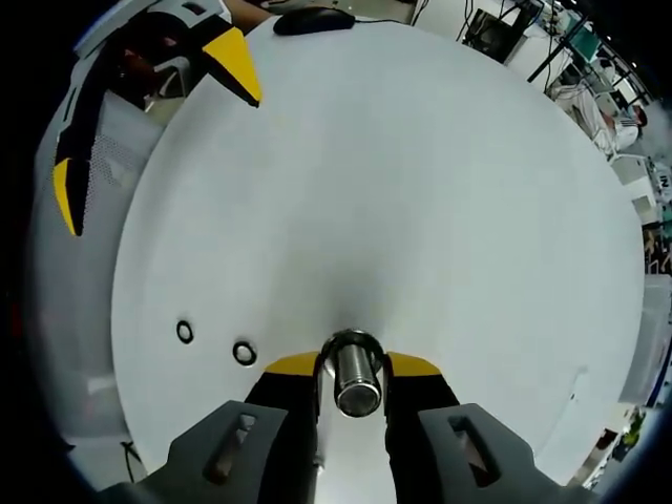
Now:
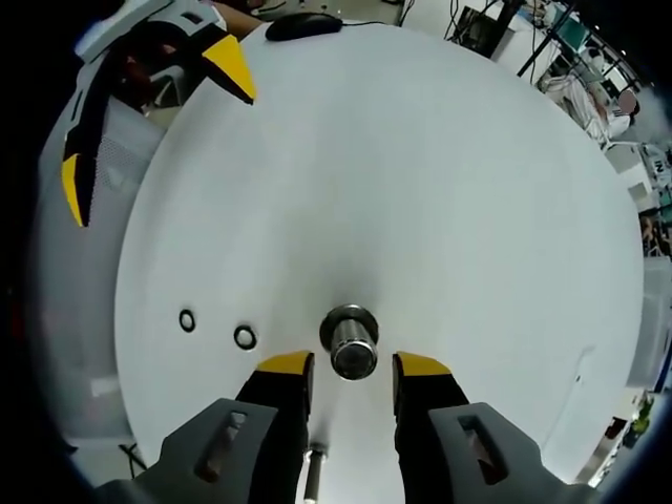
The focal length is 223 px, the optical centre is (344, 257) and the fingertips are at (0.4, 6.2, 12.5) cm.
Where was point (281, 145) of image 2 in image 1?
[286, 150]
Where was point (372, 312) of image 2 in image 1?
[375, 335]
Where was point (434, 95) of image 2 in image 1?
[446, 100]
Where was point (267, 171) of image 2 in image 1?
[270, 178]
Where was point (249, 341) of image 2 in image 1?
[248, 356]
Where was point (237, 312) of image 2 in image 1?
[236, 325]
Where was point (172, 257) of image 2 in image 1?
[169, 264]
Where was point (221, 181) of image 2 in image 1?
[220, 186]
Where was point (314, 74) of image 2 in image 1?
[324, 72]
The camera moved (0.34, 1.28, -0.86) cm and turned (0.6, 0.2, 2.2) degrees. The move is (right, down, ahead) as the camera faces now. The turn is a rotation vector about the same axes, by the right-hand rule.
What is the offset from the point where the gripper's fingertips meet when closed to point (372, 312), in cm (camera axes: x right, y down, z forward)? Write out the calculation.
Match in image 1: (375, 335)
Lens distortion: too large to triangulate
Estimated depth ≈ 14.5 cm
Right of the camera = (x − centre x) × depth ÷ focal length = (372 − 344) × 14.5 ÷ 223 = 1.8 cm
Down from the camera = (y − centre y) × depth ÷ focal length = (312 − 257) × 14.5 ÷ 223 = 3.6 cm
From the fingertips = (right, down, depth) − fingertips = (1.8, 3.6, 14.5) − (0.4, 6.2, 12.5) = (1.4, -2.6, 2.0) cm
Between the fingers? no
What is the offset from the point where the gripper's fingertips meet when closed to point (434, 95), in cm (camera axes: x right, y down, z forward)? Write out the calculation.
Match in image 1: (446, 100)
Lens distortion: too large to triangulate
Estimated depth ≈ 17.4 cm
Right of the camera ≈ 9.4 cm
Down from the camera ≈ -17.0 cm
From the fingertips = (right, down, depth) − fingertips = (9.4, -17.0, 17.4) − (0.4, 6.2, 12.5) = (9.0, -23.2, 4.9) cm
Between the fingers? no
